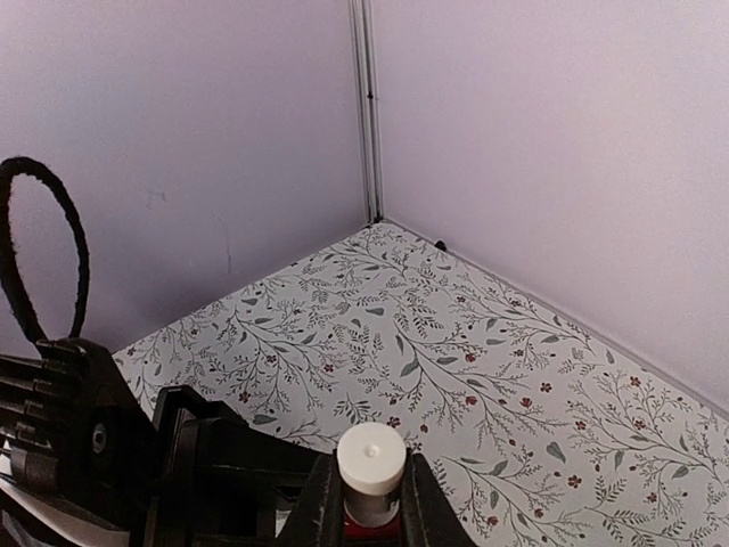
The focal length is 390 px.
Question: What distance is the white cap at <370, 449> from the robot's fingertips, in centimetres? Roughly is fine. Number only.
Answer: 2

